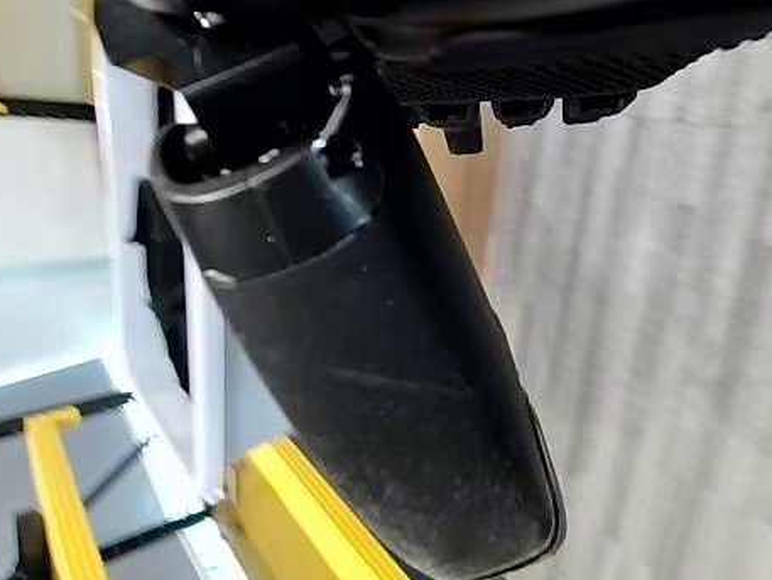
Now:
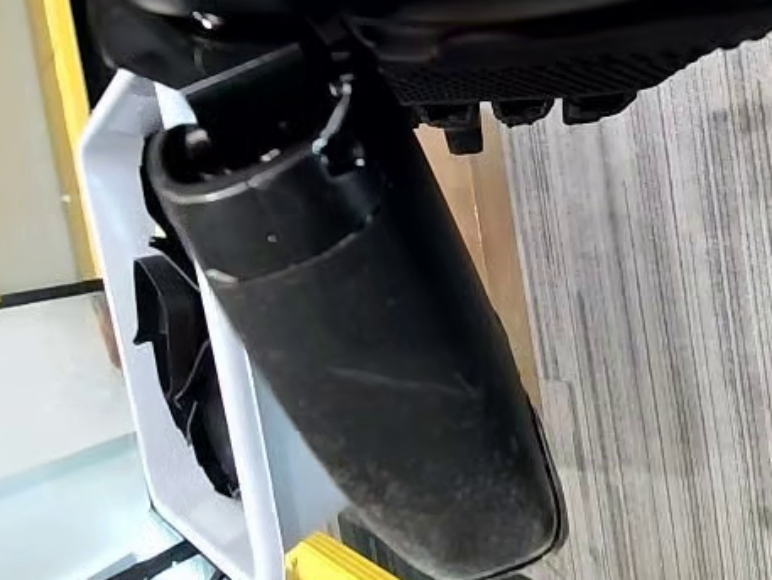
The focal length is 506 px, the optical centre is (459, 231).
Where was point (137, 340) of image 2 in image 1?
[134, 243]
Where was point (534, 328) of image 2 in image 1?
hidden
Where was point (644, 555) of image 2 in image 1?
hidden
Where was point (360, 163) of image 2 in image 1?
on the gripper
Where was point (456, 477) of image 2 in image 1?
on the gripper
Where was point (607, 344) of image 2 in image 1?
[534, 350]
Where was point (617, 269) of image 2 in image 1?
[561, 297]
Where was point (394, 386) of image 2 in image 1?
on the gripper
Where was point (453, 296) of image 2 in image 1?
on the gripper
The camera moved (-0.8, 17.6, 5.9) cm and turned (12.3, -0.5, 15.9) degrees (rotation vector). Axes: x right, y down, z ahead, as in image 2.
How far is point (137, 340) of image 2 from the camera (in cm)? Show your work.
Match in image 1: (134, 243)
Lens distortion: small
With the camera's turn undone = (134, 243) rotated by (-12.3, 0.5, -15.9) degrees = (156, 446)
Shift in y = 446 - 340 = 106 px
Pixels from centre = 446 - 231 = 215 px
Depth = (focal length * move down - pixels from centre * move ahead) / shift = (506 * 17.6 - 215 * 5.9) / 106 = (8905.6 - 1268.5) / 106 = 7637.1 / 106 = 72.0 cm
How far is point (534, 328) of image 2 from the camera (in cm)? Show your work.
Match in image 1: hidden, so can't triangulate
Estimated depth ~ 86.6 cm
